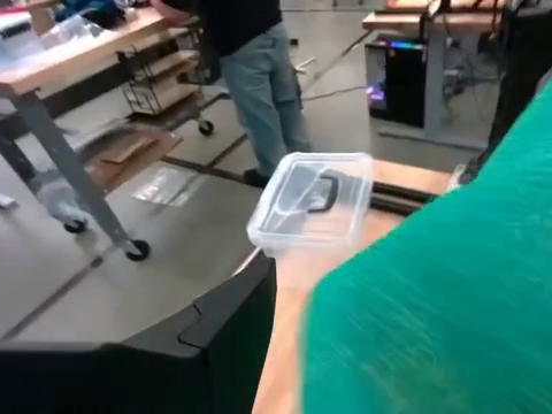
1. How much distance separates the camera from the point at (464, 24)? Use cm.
163.9 centimetres
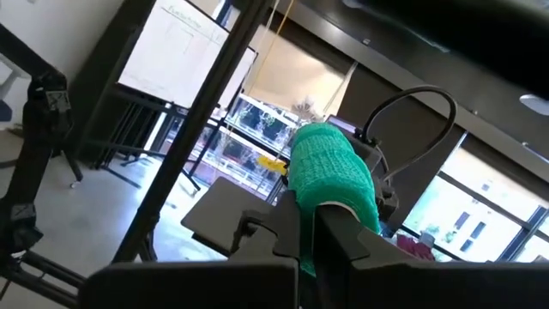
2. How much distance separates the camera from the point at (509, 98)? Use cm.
322.3 centimetres
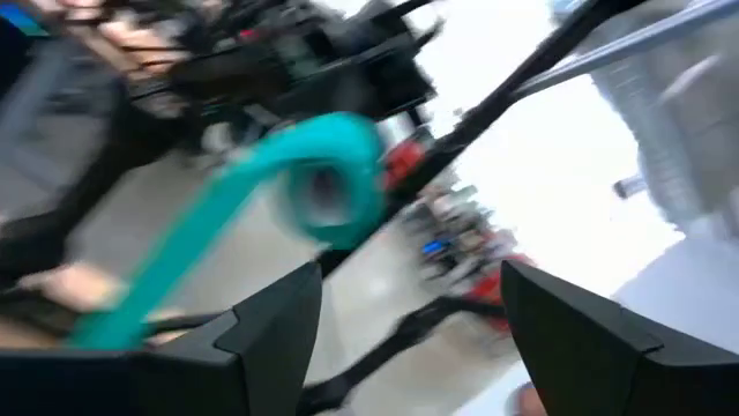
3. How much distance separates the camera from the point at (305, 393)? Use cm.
82.9 centimetres
